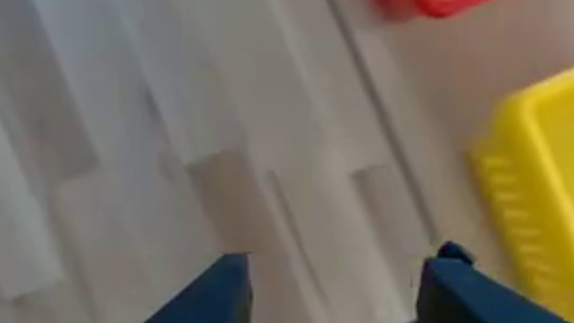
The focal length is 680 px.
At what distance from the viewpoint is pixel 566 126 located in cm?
28.6

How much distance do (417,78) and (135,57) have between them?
196mm

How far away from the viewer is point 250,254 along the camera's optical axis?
0.417 meters

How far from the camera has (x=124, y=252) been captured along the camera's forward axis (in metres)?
0.400

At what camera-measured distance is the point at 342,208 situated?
434 millimetres

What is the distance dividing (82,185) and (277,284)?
132mm

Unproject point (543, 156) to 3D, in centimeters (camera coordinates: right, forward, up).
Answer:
(8.2, 21.9, 0.2)

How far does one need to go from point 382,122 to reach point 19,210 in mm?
224

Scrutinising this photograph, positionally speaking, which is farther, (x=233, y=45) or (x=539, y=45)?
(x=233, y=45)

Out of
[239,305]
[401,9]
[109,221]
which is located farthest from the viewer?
[109,221]

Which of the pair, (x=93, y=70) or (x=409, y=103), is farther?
(x=93, y=70)

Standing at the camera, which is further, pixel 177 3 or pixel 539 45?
pixel 177 3

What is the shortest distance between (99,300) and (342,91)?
7.85 inches

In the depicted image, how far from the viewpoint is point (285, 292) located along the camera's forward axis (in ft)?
1.378

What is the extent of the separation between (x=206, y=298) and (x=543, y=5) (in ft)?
0.877

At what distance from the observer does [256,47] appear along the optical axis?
43.2 cm

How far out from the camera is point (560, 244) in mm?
225

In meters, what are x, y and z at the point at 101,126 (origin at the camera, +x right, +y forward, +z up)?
(-0.112, 0.405, 0.021)

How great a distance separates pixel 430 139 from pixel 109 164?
204mm

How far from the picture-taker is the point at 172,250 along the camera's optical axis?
407mm

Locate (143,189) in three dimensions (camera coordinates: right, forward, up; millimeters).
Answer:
(-87, 407, -17)

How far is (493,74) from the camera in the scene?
29.5 centimetres

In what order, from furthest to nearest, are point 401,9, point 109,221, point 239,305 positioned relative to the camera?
point 109,221, point 401,9, point 239,305
